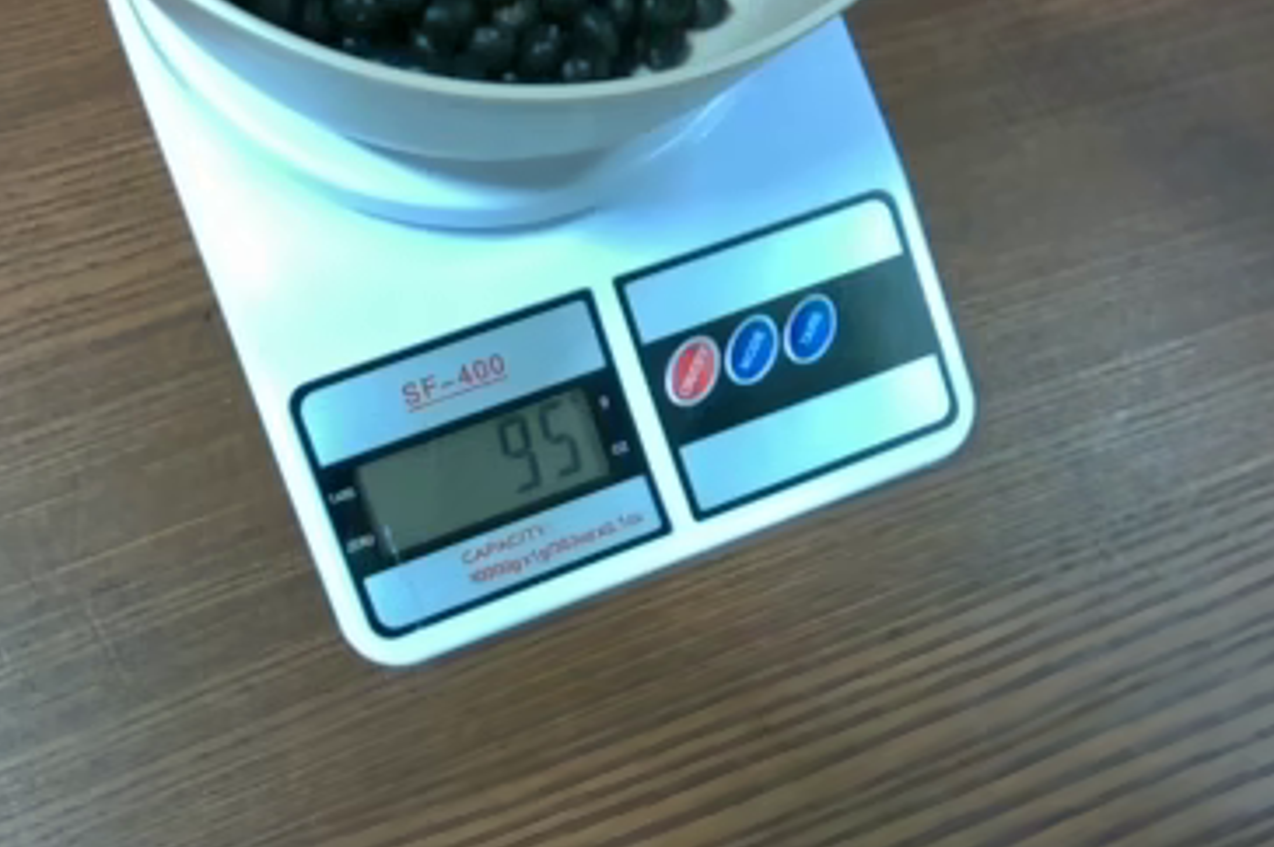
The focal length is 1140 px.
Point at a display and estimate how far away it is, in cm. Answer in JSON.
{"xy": [519, 456], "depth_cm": 24.0}
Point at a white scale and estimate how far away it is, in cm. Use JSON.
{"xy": [596, 358], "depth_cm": 24.2}
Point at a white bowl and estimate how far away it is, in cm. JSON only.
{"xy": [411, 113], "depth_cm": 17.2}
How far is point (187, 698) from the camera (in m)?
0.25
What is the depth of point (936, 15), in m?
0.28
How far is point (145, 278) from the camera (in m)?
0.25
